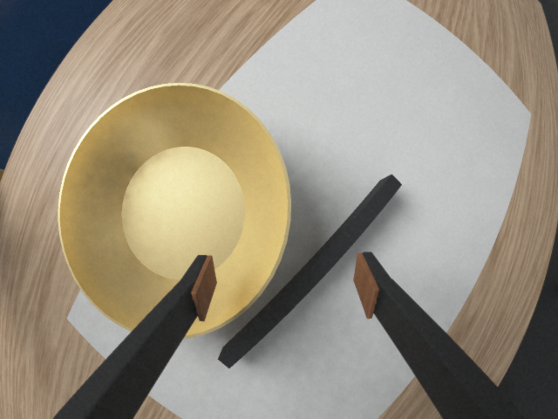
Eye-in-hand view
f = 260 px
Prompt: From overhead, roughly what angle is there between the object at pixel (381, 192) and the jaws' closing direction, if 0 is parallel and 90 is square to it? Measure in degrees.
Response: around 46°

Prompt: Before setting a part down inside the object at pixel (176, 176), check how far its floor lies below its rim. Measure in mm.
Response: around 35 millimeters

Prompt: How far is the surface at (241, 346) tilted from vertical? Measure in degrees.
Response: around 90°

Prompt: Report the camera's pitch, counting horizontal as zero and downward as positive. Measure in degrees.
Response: around 84°

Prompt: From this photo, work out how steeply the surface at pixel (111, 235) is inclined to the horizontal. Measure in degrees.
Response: around 50°

